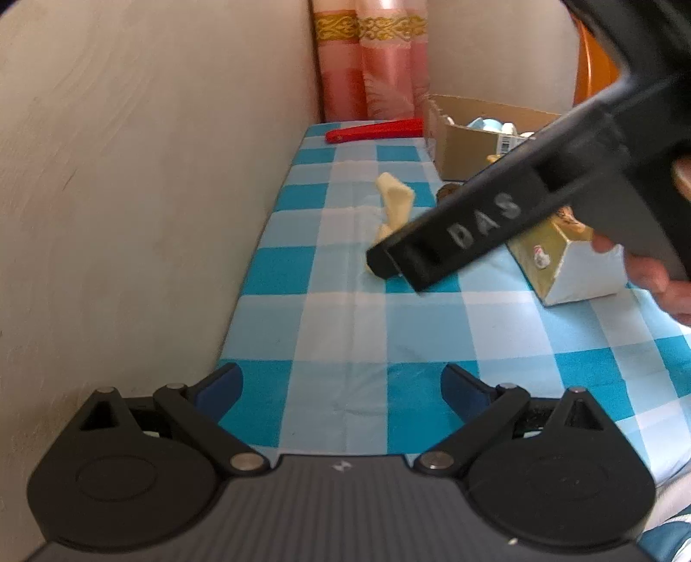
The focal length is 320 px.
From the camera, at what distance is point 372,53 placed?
471 mm

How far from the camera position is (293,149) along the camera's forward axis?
0.400m

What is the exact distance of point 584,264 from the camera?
16.9 cm

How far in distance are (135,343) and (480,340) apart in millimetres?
192

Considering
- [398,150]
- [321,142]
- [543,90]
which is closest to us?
[398,150]

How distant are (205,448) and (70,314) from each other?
7.1 centimetres

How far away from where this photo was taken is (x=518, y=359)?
17.5cm

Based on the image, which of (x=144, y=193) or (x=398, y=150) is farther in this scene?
(x=398, y=150)

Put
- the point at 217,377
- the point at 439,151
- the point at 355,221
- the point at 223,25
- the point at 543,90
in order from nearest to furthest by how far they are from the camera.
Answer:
the point at 217,377 < the point at 223,25 < the point at 355,221 < the point at 439,151 < the point at 543,90

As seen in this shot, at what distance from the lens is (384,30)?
0.420 meters

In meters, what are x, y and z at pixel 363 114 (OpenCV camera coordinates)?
(0.047, -0.373, 0.608)

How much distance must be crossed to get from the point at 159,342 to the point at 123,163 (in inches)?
3.35

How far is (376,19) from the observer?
0.410 metres

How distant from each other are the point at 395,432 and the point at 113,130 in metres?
0.194

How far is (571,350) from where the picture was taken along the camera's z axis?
172mm

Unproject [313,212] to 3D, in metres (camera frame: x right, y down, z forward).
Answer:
(-0.027, -0.076, 0.306)

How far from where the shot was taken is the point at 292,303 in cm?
22.5

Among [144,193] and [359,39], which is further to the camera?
[359,39]

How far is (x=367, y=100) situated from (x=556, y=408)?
0.654 meters

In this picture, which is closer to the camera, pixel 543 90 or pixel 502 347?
pixel 502 347

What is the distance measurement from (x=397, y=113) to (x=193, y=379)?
574 mm

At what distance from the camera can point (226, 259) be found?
0.216 metres

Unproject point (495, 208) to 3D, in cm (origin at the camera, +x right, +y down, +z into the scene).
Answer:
(4.3, -2.3, 8.0)
